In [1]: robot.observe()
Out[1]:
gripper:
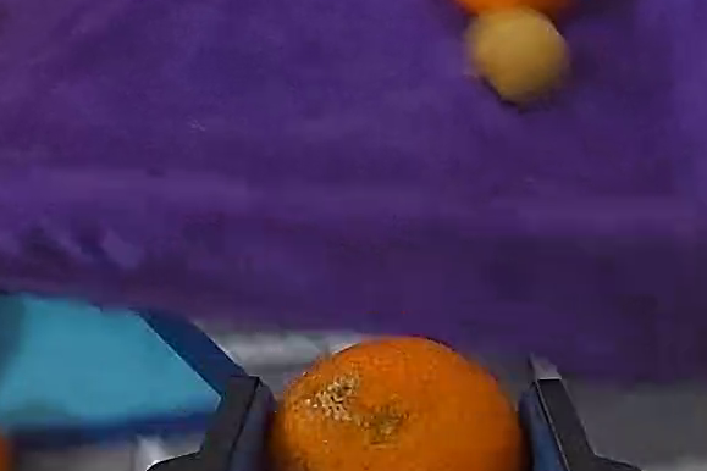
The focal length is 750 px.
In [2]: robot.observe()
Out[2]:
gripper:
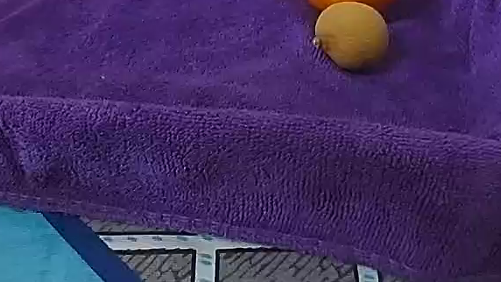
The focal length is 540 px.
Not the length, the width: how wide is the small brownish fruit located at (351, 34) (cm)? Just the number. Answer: 2.5
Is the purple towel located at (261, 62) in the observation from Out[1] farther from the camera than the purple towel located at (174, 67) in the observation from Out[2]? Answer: yes
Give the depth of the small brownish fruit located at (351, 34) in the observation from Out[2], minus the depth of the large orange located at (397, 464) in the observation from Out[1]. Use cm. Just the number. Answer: 8.1
